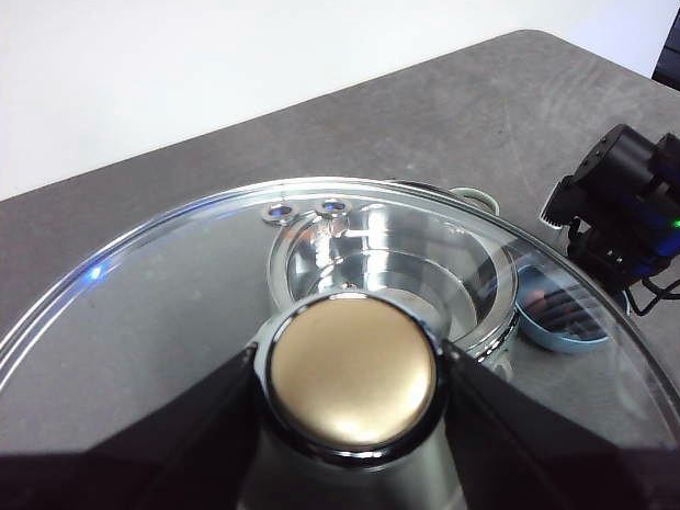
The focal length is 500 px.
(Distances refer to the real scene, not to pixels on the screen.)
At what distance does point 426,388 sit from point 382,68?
989 millimetres

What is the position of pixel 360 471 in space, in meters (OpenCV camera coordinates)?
(0.004, 0.040, 0.093)

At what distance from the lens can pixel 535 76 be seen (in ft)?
3.18

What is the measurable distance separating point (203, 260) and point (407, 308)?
0.10 metres

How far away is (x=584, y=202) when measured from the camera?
0.46 meters

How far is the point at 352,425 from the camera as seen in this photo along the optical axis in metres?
0.10

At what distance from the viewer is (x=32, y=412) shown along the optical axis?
159 millimetres

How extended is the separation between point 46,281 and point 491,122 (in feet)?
2.39

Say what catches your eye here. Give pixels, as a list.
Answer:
- plate (556, 321)
- open steamer (376, 267)

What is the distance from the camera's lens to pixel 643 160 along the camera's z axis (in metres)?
0.41

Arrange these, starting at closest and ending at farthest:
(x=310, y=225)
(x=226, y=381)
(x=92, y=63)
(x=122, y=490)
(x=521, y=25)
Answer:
(x=122, y=490)
(x=226, y=381)
(x=310, y=225)
(x=92, y=63)
(x=521, y=25)

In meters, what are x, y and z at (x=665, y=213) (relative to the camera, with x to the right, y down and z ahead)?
(0.272, -0.035, 0.414)

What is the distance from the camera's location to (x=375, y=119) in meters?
0.90

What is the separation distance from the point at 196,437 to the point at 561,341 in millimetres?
471

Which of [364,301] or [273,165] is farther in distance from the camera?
[273,165]

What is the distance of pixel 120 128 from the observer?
0.81 meters

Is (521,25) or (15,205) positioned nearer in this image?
(15,205)

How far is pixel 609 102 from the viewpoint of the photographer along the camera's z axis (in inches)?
35.13
